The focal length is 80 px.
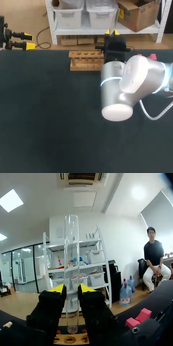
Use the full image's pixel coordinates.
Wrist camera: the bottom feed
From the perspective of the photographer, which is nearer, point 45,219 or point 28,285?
point 45,219

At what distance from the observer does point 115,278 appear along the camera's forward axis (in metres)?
1.569

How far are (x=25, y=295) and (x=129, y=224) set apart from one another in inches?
197.26

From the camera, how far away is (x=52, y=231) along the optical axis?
1823mm

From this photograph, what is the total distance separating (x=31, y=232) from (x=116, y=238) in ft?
10.382

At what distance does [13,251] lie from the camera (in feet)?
9.013

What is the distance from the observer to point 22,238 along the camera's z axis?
253.4 cm

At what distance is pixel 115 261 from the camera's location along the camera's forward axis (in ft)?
6.545

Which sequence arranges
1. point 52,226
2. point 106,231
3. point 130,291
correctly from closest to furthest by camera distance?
1. point 130,291
2. point 52,226
3. point 106,231

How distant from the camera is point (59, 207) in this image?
1647 mm

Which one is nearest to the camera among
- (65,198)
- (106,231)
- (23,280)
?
(65,198)

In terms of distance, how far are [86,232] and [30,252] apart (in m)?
2.877

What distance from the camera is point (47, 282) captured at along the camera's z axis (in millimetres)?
1193

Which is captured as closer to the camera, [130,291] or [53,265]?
[130,291]

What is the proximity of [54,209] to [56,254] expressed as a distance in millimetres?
1307

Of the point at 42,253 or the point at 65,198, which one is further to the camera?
the point at 42,253

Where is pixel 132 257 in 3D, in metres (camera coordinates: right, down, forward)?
(1.470, -0.048, 2.081)

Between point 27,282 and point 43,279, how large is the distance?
107.3 cm

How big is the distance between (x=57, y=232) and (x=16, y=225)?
5.801 feet

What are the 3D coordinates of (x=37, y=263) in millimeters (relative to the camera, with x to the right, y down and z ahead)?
(-2147, 187, 2883)

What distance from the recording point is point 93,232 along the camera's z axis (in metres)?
2.000

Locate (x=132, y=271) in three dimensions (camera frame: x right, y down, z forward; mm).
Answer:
(1438, 365, 2034)

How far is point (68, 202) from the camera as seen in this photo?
60.70 inches
